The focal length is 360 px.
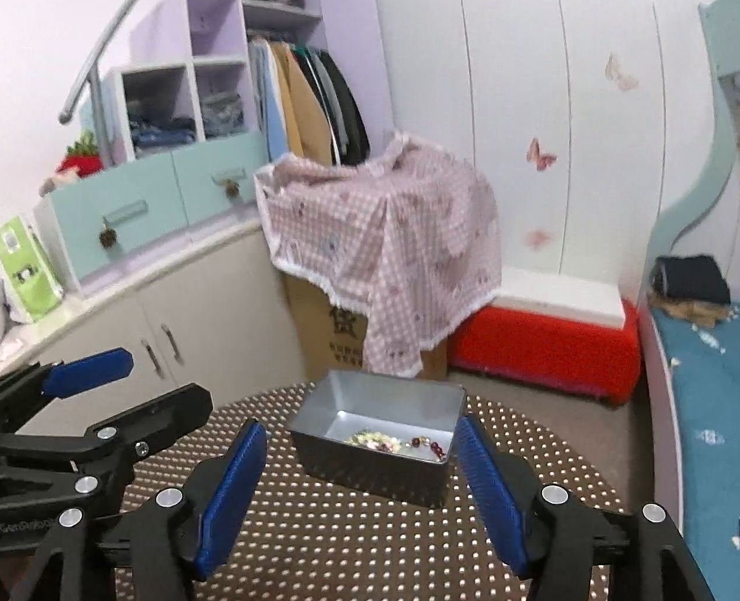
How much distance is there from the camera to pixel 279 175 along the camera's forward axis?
1078 millimetres

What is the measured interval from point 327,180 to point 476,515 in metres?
1.131

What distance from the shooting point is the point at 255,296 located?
3.687 feet

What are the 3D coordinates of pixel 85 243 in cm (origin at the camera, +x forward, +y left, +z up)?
(70.0, 70.9, 16.5)

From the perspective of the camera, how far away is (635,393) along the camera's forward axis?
48.40 inches

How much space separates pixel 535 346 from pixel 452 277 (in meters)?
0.428

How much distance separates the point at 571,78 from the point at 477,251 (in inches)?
32.58

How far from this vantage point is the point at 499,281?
1.345 metres

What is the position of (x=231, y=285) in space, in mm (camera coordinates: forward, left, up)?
(1032, 412, 51)

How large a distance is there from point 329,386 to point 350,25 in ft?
5.293

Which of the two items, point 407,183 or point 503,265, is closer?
point 407,183

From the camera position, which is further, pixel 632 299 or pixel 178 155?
pixel 632 299

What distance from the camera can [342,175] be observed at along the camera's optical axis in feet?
4.004

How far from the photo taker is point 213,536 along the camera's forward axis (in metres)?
0.060

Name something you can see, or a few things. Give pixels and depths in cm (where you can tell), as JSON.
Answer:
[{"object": "jewelry", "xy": [394, 442]}, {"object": "tin", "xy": [365, 472], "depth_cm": 28.4}]

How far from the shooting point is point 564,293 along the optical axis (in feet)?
4.148

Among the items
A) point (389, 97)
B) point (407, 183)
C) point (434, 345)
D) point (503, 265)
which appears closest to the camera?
point (407, 183)

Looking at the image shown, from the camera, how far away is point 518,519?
0.064 meters
